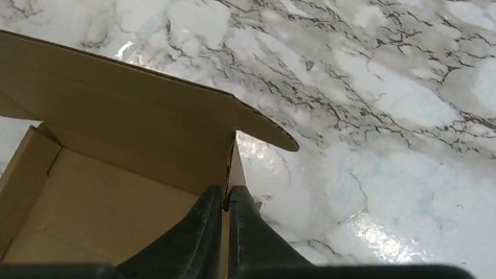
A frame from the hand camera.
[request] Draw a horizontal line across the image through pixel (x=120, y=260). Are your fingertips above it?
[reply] Yes.
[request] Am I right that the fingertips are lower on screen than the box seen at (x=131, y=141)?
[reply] Yes.
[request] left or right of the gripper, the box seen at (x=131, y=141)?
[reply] Left.
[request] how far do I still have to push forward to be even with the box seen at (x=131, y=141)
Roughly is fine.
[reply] 4cm.
